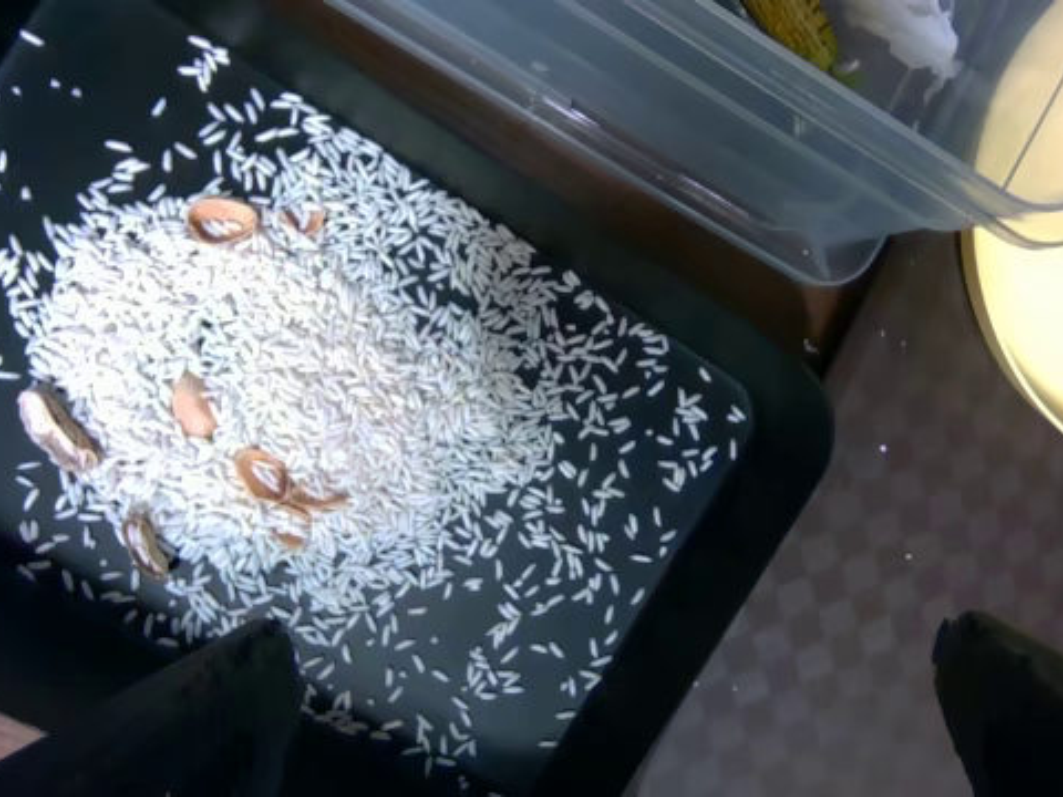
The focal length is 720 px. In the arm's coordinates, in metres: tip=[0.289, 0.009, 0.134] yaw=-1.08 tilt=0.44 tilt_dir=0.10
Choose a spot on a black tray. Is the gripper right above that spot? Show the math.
Black tray: at (692, 605)
Where the gripper would land: (532, 480)
Gap right in the picture ≈ 0.052 m
Gap up in the picture ≈ -0.041 m
Picture right, in the arm's axes = (cos(yaw), sin(yaw)) = (cos(-1.08), sin(-1.08)) = (0.471, -0.882)
Picture up, in the arm's axes = (-sin(yaw), cos(yaw)) = (0.882, 0.471)
Move = gap right × picture right + gap up × picture up = 0.052 × (0.471, -0.882) + (-0.041) × (0.882, 0.471) = (-0.012, -0.065) m
Goal = tip + move = (0.289, 0.009) + (-0.012, -0.065) = (0.277, -0.056) m
Length of the move = √((-0.012)² + (-0.065)²) = 0.066 m
Lined up (within 0.02 m)? 0.066 ≥ 0.02, so no
